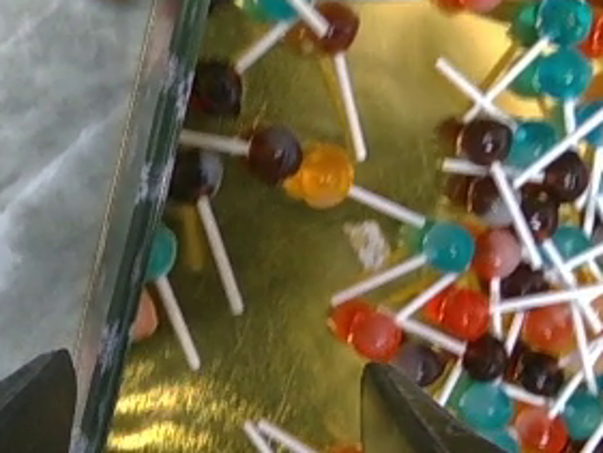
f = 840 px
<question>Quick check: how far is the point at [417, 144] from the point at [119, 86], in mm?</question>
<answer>82 millimeters</answer>
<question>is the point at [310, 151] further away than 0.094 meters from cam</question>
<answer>yes</answer>
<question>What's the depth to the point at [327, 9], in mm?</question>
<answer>209 millimeters</answer>
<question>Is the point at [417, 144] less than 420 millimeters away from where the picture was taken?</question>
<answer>yes</answer>
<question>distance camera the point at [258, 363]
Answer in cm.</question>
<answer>22.9 centimeters</answer>
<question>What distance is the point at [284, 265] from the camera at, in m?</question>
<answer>0.227 meters</answer>
